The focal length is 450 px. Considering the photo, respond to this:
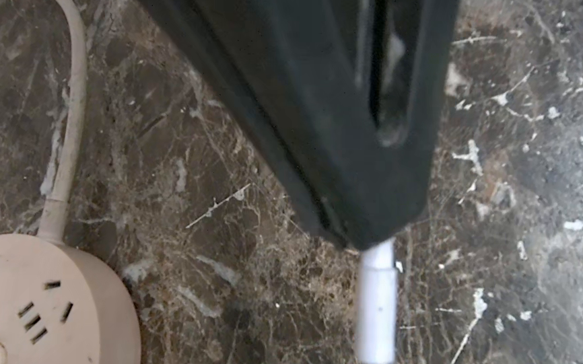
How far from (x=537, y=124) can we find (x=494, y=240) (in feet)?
0.165

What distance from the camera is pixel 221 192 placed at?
21.5 centimetres

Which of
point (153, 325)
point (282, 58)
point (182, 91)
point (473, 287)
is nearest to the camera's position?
point (282, 58)

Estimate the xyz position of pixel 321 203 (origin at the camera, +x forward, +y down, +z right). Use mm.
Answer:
(75, 4, 5)

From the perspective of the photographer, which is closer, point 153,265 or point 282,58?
point 282,58

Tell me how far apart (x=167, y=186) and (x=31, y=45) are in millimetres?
125

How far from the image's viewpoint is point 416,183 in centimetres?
7.8

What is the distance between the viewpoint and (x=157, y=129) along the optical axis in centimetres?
23.6

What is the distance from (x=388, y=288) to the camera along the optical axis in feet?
0.255

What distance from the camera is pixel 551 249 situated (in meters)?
0.171

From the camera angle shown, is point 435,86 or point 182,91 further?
point 182,91

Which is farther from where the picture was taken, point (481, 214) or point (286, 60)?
point (481, 214)

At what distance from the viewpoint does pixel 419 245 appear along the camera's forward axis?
18.4 centimetres

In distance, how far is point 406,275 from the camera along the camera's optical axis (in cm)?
18.1

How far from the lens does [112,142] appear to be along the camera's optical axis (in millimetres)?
240

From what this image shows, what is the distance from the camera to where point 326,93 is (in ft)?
0.205

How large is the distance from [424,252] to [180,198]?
11.5cm

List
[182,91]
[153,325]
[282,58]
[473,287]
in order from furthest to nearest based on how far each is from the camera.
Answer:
1. [182,91]
2. [153,325]
3. [473,287]
4. [282,58]

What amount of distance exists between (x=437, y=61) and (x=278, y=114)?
0.094 ft

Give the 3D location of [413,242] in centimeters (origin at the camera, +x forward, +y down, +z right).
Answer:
(18.5, 2.4, 5.1)

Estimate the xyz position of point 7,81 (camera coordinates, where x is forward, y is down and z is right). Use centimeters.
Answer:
(27.3, -5.1, -15.8)

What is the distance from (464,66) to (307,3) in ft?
0.556
